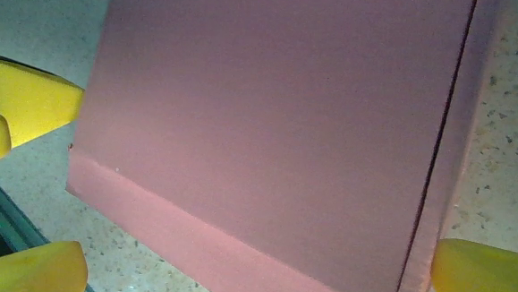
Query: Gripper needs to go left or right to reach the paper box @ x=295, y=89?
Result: Right
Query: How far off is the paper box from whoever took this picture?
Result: 12.1 centimetres
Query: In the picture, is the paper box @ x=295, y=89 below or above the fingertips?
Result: Above
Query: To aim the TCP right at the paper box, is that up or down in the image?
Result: Up
